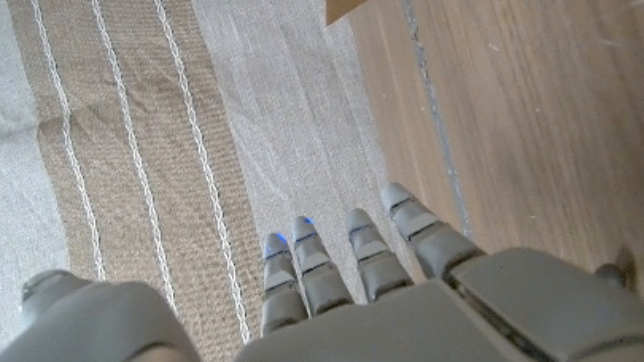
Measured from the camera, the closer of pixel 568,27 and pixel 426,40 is pixel 568,27.
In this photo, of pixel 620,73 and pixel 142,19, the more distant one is pixel 142,19.
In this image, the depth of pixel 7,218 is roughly 56 centimetres.
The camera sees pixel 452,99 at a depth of 26 centimetres.
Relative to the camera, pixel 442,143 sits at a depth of 30 centimetres.
